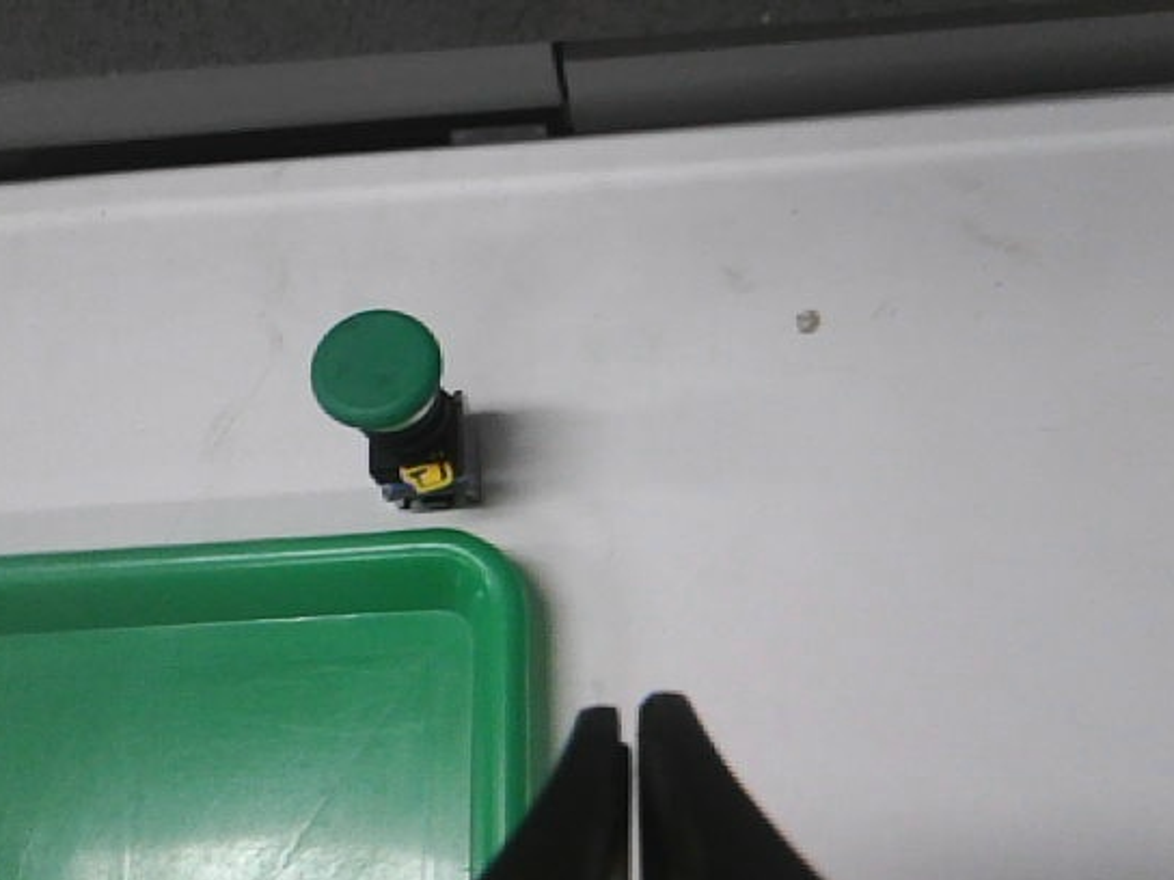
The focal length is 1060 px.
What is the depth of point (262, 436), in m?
0.384
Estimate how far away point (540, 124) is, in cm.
42.9
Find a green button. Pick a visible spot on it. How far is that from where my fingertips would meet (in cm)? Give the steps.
Where the fingertips would meet: pixel (648, 784), depth ~ 11.7 cm
Green button: pixel (376, 365), depth ~ 30.6 cm
Ahead = object depth - fingertip depth = 30.6 - 11.7 = 18.9 cm
Right of the fingertips ~ -7.3 cm
Down from the fingertips ~ -6.8 cm
Total distance = sqrt(ahead**2 + right**2 + down**2) = sqrt(18.9**2 + (-7.3)**2 + (-6.8)**2) = 21.4 cm
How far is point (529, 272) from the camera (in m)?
0.405
